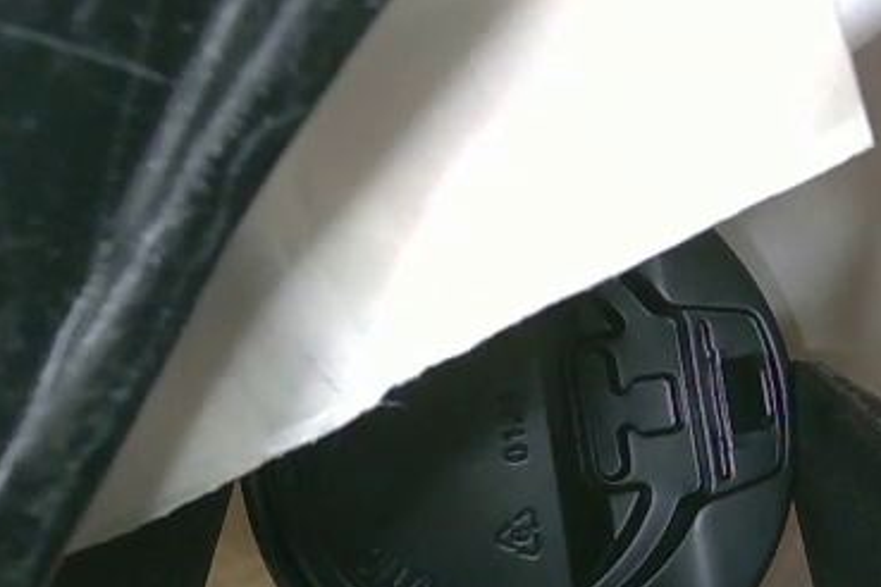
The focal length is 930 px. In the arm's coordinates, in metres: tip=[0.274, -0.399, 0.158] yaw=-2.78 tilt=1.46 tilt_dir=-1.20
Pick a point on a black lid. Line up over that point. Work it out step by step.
Black lid: at (533, 535)
Spot straight below the gripper: (510, 385)
Gap right in the image ≈ 0.005 m
Gap up in the image ≈ -0.026 m
Image right, in the arm's axes = (cos(yaw), sin(yaw)) = (cos(-2.78), sin(-2.78)) = (-0.935, -0.354)
Image up, in the arm's axes = (-sin(yaw), cos(yaw)) = (0.354, -0.935)
Move = gap right × image right + gap up × image up = 0.005 × (-0.935, -0.354) + (-0.026) × (0.354, -0.935) = (-0.014, 0.023) m
Target = tip + move = (0.274, -0.399) + (-0.014, 0.023) = (0.260, -0.376) m
Distance to move = √((-0.014)² + 0.023²) = 0.027 m
Lined up to begin with (within 0.02 m)? 0.027 ≥ 0.02, so no
